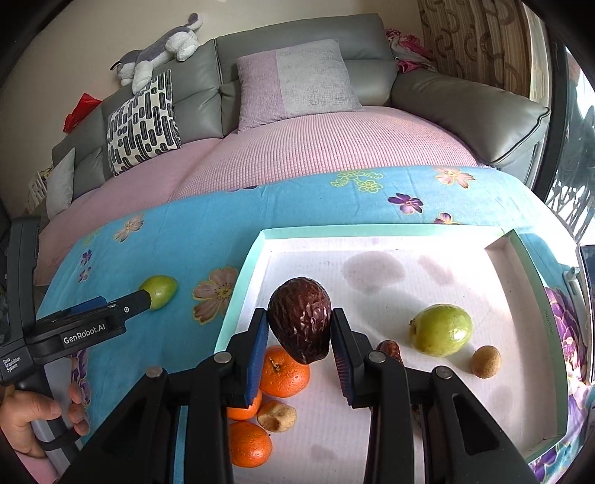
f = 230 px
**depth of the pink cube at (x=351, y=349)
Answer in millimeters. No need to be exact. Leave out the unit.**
not in the image

**wrinkled dark-brown fruit visible? Write 1 for yes and 0 for no.**
1

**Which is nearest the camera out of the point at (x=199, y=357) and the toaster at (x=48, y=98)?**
no toaster in view

**how far is the point at (x=448, y=216) from the point at (x=441, y=238) in real life
Answer in millimeters. No need to be exact. Leave out the unit.**
68

**Estimate the distance from the camera to the green fruit at (x=440, y=330). Answer in millimeters. No need to be exact. Leave out the unit.**
123

**Point to a tan lumpy fruit.**
(x=276, y=415)

**What's the camera depth reading for the point at (x=112, y=241)? Answer in millimeters. No need to be exact. Leave out the unit.**
352

**i need the depth for the grey sofa at (x=465, y=108)
Answer in millimeters. No need to be exact. Leave out the unit.**
371

